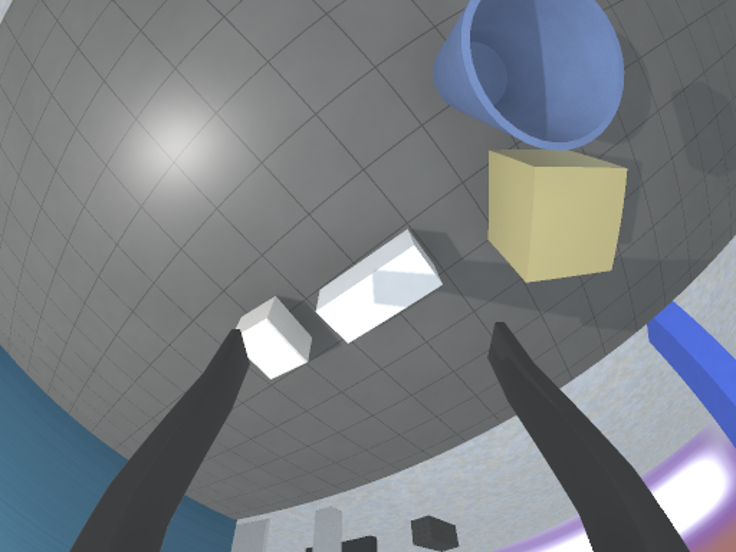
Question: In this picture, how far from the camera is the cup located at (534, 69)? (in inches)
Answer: The camera is 5.4 in from the cup located at (534, 69).

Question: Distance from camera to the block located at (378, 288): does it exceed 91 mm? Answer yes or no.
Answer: Yes

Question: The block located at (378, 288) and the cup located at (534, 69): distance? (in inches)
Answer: Best guess: 6.2 in.

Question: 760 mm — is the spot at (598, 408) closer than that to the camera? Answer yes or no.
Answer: No

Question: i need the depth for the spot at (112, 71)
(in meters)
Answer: The camera is 0.151 m from the spot at (112, 71).

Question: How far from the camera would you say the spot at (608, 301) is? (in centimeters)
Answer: It's 24.9 cm away.

